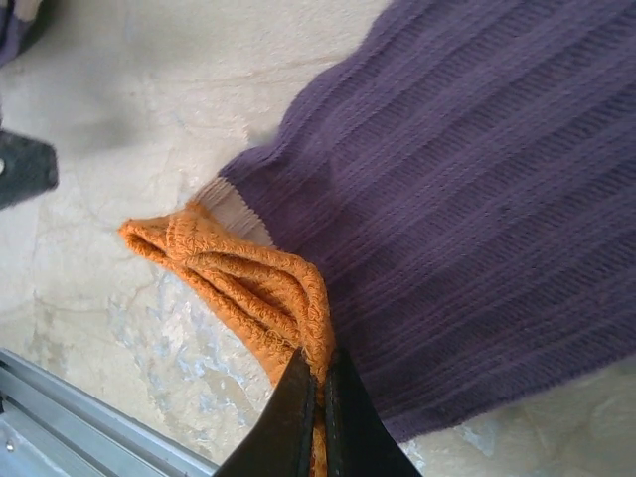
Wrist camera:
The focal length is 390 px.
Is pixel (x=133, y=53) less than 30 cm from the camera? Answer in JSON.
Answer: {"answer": true}
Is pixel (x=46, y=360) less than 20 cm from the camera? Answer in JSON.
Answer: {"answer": false}
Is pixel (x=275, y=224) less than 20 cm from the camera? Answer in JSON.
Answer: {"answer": true}
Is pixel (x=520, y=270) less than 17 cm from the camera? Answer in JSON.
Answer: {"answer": true}
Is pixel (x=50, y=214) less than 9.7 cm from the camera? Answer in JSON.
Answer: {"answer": false}
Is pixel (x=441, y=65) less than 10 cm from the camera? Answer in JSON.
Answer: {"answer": true}
